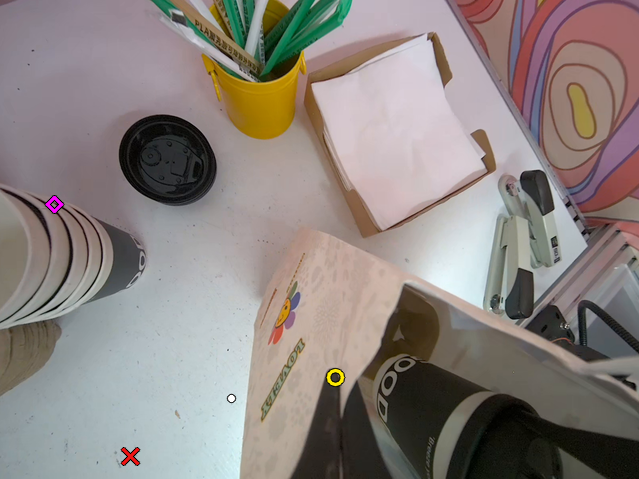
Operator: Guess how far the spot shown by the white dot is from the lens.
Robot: It's 0.34 m away.
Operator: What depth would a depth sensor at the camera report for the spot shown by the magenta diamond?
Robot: 0.20 m or so.
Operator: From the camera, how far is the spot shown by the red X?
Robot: 0.31 m.
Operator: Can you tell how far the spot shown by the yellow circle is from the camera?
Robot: 0.09 m from the camera.
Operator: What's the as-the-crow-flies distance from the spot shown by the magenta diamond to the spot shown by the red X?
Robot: My estimate is 0.27 m.
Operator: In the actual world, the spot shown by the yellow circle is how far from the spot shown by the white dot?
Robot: 0.30 m
